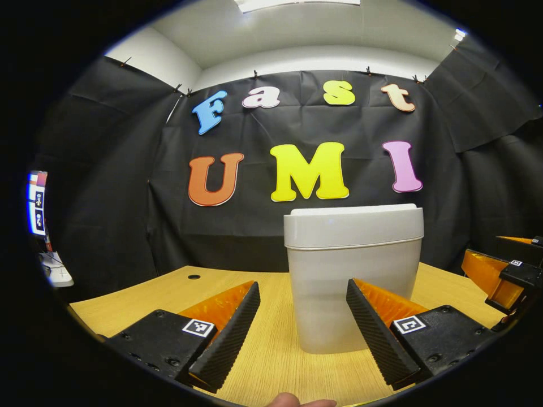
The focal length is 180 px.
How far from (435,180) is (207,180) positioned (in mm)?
1117

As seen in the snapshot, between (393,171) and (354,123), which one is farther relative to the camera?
(354,123)

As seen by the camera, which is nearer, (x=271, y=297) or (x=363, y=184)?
(x=271, y=297)

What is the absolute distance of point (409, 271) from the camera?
0.167m

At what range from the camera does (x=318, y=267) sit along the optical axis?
0.629ft

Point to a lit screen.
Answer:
(37, 203)

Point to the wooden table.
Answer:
(261, 362)

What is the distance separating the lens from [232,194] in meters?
0.818

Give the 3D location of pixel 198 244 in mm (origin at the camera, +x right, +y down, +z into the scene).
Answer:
(-352, 212, 786)

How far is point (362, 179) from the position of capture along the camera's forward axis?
0.781 metres

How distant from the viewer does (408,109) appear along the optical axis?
0.679 metres

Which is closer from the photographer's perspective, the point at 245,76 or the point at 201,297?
the point at 201,297

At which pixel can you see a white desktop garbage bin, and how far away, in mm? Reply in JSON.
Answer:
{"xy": [326, 290], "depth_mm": 188}

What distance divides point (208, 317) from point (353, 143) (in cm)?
94.6

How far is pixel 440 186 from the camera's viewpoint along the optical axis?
1.871ft

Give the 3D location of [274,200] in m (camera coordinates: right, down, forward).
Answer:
(0.011, -0.013, 0.794)

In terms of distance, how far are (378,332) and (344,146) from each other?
0.897 m

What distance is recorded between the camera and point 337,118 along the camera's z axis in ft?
2.736

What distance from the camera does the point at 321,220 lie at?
0.625 feet

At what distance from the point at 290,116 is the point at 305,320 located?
980 millimetres
